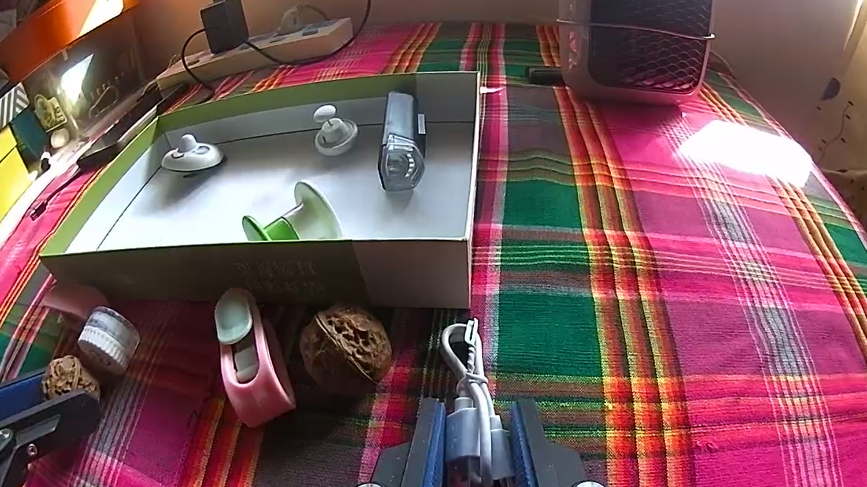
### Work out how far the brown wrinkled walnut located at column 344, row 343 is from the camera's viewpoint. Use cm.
About 12.2 cm

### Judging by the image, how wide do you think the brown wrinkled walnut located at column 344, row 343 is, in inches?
About 1.1 in

